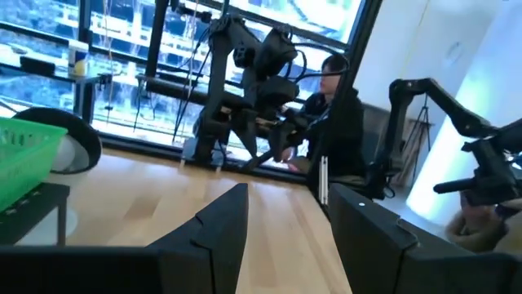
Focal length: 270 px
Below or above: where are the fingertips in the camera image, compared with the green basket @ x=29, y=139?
Below.
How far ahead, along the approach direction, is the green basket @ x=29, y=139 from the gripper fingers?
Approximately 6.4 in.
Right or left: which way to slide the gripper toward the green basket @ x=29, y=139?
Left.
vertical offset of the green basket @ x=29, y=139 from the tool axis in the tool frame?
Down 1.1 in.
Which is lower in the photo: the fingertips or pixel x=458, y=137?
The fingertips.
